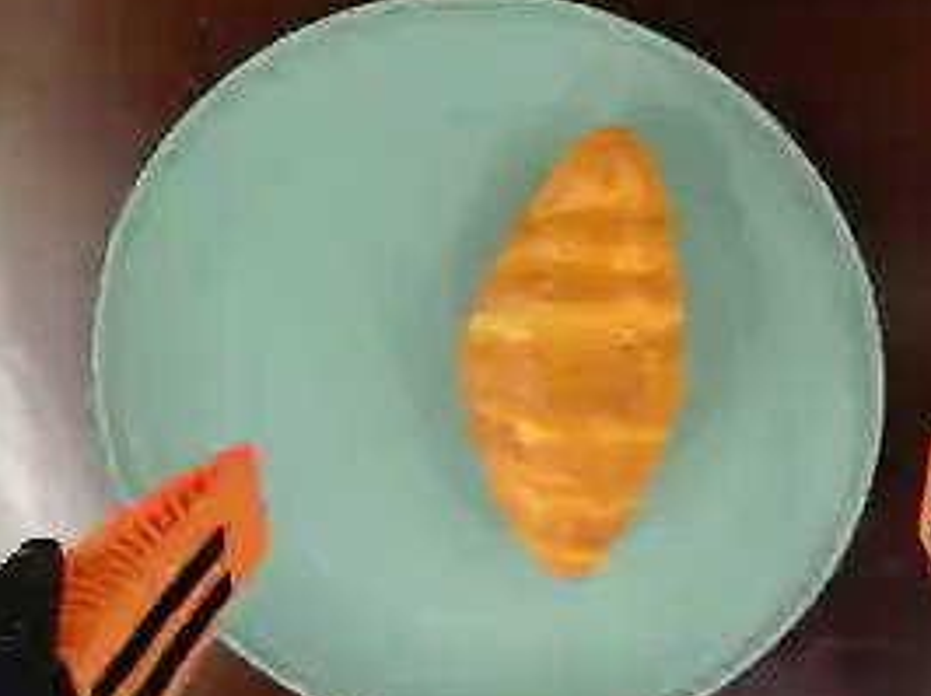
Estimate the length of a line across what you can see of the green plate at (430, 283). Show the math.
True size: about 25.9 cm
Edge pixels: (260, 50), (725, 685)
Size in pixels = sqrt((725 - 260)^2 + (685 - 50)^2) = 787 px
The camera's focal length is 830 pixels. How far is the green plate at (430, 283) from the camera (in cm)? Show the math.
Distance from the camera = focal length * true size / size in pixels = 830 * 25.9 / 787 = 27.3 cm
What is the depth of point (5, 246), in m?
0.287
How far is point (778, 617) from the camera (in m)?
0.280
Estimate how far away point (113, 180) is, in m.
0.280
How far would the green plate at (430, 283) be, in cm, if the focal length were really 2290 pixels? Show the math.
Distance from the camera = focal length * true size / size in pixels = 2290 * 25.9 / 787 = 75.4 cm
